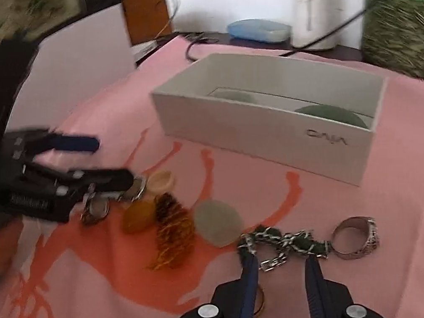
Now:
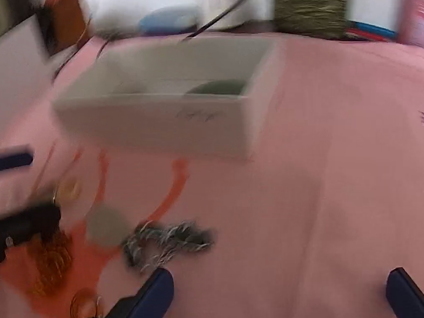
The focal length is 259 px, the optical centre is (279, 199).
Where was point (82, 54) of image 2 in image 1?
[167, 51]
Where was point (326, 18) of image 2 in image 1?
[413, 57]
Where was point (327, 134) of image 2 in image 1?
[422, 172]
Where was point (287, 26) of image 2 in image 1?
[377, 58]
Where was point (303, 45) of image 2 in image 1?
[393, 81]
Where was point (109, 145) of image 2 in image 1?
[213, 145]
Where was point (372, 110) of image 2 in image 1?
out of view
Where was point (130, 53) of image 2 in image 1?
[235, 60]
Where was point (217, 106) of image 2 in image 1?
[345, 133]
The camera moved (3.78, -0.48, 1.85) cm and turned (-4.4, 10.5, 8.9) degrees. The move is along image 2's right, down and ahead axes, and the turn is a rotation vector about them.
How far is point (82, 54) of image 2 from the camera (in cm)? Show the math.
Same point in image 1: (167, 51)
Lens distortion: too large to triangulate
Depth ~ 30.7 cm
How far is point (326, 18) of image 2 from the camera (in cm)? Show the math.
Same point in image 1: (413, 57)
Lens distortion: too large to triangulate
Depth ~ 26.4 cm
